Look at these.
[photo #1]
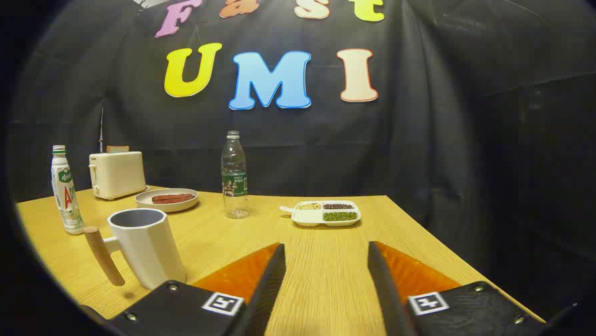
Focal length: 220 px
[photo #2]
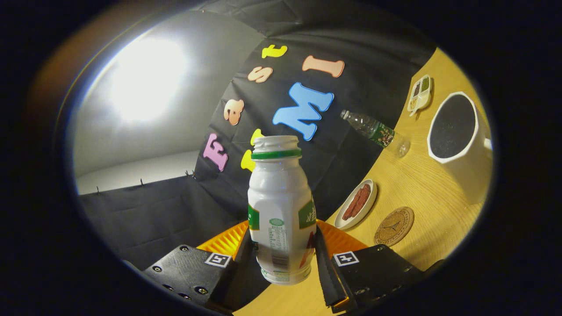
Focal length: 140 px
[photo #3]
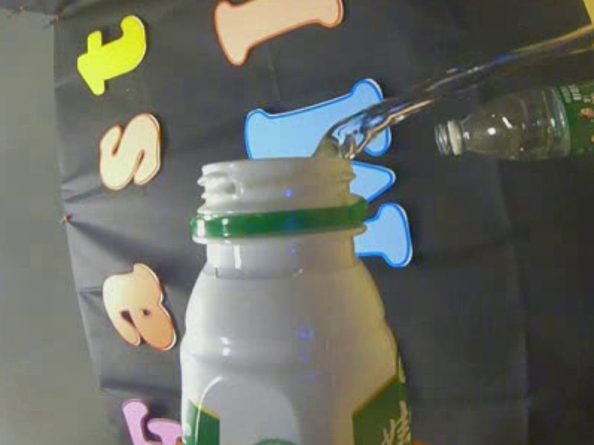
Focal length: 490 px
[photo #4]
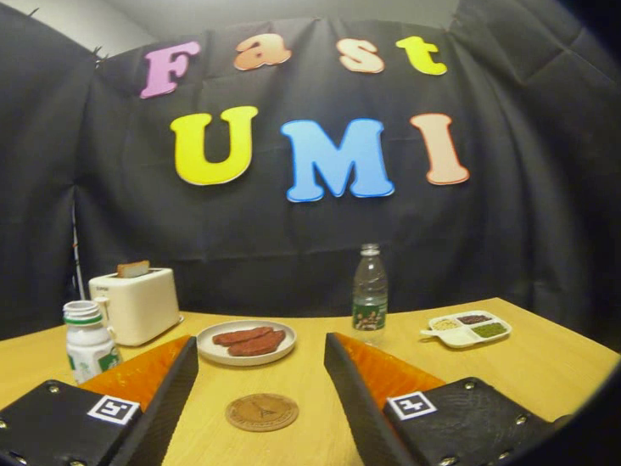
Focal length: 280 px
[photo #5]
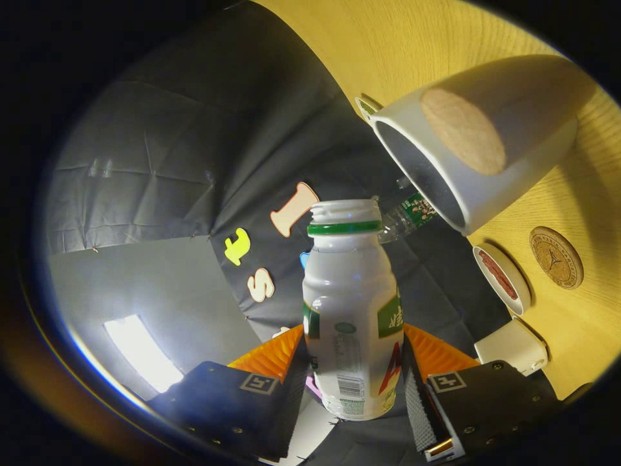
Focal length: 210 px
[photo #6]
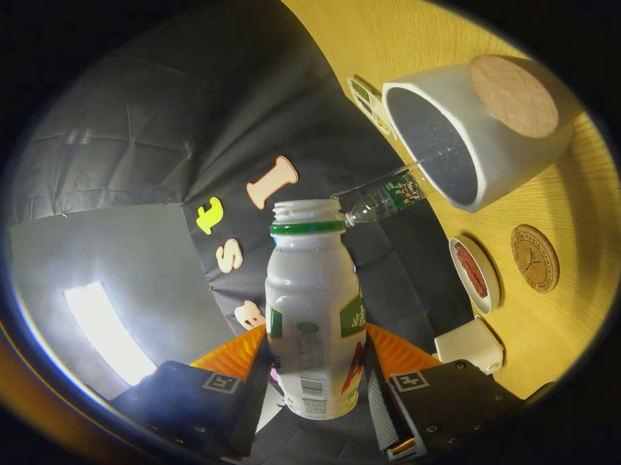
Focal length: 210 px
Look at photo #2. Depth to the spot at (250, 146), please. 96.3 cm.
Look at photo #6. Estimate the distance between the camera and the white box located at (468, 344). 30.7 cm.
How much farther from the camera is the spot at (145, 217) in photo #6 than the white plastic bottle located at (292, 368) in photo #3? 104.8 cm.
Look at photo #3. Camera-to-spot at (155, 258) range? 107.3 cm.
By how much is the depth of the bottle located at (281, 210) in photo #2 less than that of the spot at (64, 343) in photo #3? 132.5 cm.
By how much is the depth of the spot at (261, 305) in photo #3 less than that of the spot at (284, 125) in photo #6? 74.9 cm.
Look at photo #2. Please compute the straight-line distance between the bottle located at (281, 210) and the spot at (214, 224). 102.4 cm.
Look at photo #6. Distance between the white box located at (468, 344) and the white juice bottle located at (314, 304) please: 48.2 cm.
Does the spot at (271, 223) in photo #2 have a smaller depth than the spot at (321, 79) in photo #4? Yes.
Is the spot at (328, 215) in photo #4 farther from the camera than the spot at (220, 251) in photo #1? Yes.
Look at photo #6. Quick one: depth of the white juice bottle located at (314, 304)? 8.9 cm.
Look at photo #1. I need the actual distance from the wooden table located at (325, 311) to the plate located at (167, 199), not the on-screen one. 54.2 cm.
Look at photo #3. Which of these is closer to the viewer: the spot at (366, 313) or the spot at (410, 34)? The spot at (366, 313).
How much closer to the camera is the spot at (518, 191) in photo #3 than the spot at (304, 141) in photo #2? 11.1 cm.
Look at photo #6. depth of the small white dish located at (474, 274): 31.6 cm.
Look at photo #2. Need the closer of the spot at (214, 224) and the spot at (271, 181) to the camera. The spot at (271, 181).
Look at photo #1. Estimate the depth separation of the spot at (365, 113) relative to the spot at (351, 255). 52.0 cm.
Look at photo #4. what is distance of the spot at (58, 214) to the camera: 69.5 cm.
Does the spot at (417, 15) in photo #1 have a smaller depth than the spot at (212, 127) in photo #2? Yes.
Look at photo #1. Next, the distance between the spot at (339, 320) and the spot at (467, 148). 77.2 cm.
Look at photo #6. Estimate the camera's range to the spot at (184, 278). 124.1 cm.
